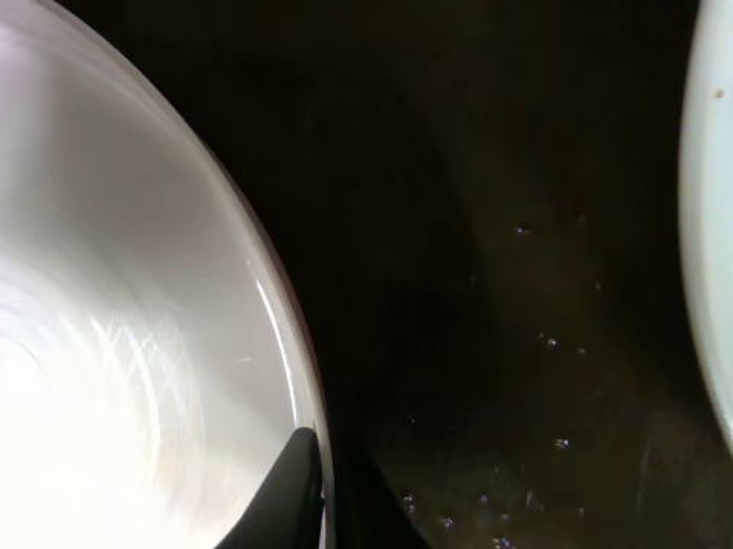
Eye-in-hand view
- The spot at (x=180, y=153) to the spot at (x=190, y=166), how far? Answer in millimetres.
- ~3 mm
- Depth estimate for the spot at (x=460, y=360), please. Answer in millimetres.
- ~91 mm
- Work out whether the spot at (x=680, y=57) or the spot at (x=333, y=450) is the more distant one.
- The spot at (x=333, y=450)
